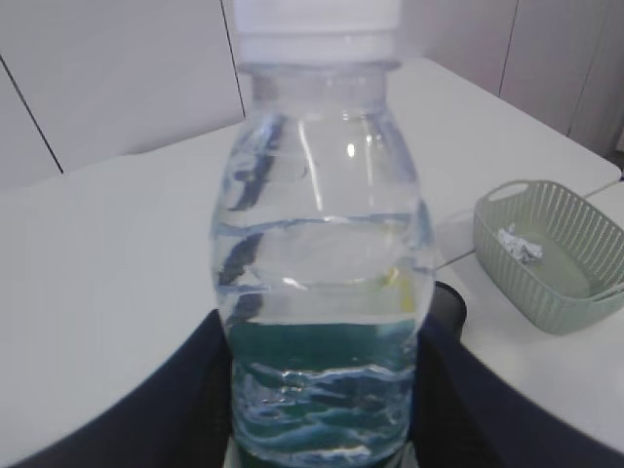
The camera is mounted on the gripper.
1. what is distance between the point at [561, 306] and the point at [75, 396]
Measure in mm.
Around 621 millimetres.
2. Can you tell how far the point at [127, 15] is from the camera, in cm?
Its depth is about 87.4 centimetres.
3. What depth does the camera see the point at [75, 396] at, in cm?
It's roughly 62.9 centimetres from the lens.
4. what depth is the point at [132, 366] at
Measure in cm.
Maybe 65.5 centimetres.
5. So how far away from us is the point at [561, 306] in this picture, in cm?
The camera is 58.1 centimetres from the point at [561, 306].
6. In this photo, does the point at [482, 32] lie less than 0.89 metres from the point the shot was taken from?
No.
